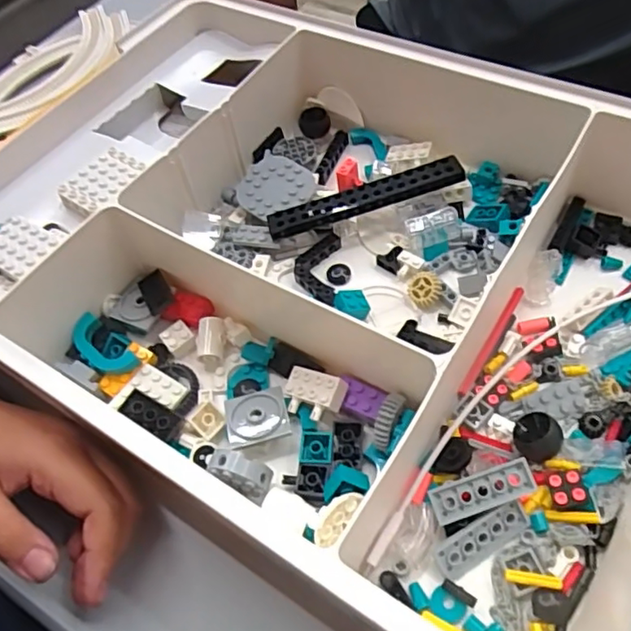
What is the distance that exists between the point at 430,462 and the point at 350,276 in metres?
0.130

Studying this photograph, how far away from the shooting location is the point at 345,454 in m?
0.294

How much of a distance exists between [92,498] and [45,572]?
0.035 metres

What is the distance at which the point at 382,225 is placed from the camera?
0.379 meters

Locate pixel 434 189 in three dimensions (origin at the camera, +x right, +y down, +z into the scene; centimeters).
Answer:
(7.5, -7.9, 36.1)

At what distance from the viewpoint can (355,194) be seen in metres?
0.367

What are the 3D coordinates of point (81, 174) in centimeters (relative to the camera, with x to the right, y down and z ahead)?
(-13.8, -8.4, 35.2)

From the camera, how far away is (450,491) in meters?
0.269

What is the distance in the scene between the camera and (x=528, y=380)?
307 millimetres

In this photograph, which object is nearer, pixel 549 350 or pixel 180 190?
pixel 549 350

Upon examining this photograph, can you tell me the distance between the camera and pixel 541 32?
592 mm

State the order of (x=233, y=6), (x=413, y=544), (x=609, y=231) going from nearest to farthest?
(x=413, y=544) < (x=609, y=231) < (x=233, y=6)

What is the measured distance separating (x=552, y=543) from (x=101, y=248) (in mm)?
280

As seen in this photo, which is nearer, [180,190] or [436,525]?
[436,525]

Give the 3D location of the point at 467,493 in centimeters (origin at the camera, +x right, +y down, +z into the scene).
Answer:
(7.0, 8.1, 26.7)

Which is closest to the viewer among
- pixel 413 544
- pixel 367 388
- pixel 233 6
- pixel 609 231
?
pixel 413 544

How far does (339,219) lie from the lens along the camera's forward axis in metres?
0.369

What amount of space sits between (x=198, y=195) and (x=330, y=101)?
0.127 m

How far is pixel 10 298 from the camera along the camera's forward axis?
0.308 meters

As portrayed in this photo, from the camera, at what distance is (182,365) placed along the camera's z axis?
0.342 metres

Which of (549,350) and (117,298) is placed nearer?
(549,350)

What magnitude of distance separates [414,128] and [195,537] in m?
0.297

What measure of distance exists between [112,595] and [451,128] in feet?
1.112
